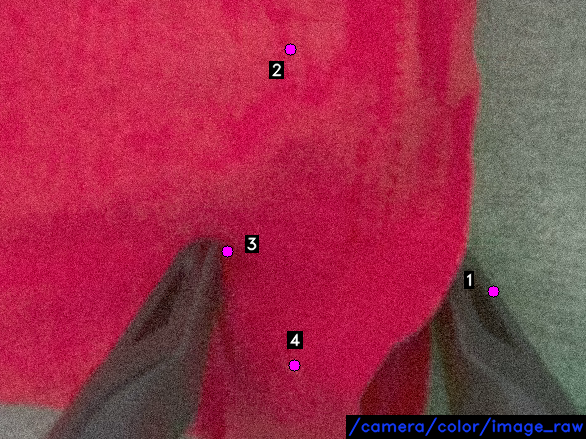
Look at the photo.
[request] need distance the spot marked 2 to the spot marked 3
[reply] 0.033 m.
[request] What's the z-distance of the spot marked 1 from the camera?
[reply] 0.083 m.
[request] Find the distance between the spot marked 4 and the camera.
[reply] 0.093 m.
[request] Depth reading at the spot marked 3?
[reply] 0.099 m.
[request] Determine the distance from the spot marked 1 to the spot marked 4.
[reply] 0.030 m.
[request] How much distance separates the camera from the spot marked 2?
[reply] 0.095 m.
